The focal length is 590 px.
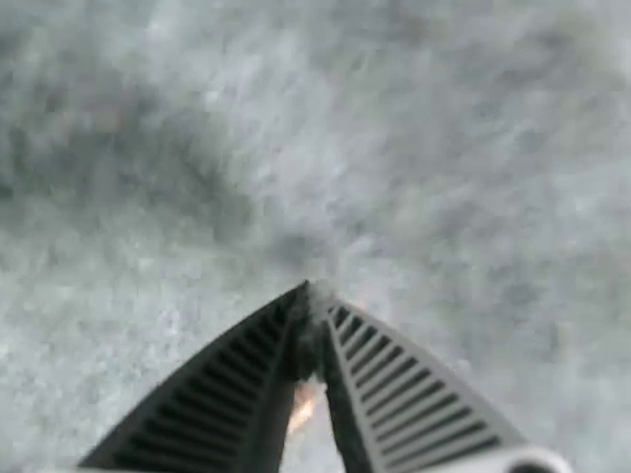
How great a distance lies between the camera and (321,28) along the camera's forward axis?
14.4 centimetres

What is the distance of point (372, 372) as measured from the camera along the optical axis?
10.4 cm

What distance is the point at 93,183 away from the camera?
14.7cm

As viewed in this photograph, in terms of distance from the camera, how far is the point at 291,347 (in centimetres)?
11.3

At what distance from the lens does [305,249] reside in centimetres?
15.3

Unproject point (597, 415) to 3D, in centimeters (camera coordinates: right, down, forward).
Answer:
(8.0, 5.1, 16.6)

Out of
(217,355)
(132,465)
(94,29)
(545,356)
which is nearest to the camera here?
(132,465)

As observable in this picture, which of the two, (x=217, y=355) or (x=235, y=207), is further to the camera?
(x=235, y=207)

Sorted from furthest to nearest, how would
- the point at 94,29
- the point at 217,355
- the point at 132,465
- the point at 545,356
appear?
the point at 545,356 → the point at 94,29 → the point at 217,355 → the point at 132,465

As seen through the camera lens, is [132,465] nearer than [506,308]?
Yes

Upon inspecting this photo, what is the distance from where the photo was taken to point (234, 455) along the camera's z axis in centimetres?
8.9

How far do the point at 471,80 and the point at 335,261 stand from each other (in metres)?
0.06

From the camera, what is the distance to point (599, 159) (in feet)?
0.51

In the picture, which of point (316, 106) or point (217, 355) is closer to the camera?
point (217, 355)

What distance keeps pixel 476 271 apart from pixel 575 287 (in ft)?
0.09

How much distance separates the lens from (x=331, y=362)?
0.373ft

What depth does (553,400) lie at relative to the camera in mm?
164

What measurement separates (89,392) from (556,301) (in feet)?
0.41

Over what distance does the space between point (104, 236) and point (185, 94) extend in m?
0.04

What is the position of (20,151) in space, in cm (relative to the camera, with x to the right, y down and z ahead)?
(-7.0, -2.0, 14.4)

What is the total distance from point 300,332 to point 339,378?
0.01 metres

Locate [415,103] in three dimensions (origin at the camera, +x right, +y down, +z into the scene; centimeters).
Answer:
(2.6, -3.4, 14.9)
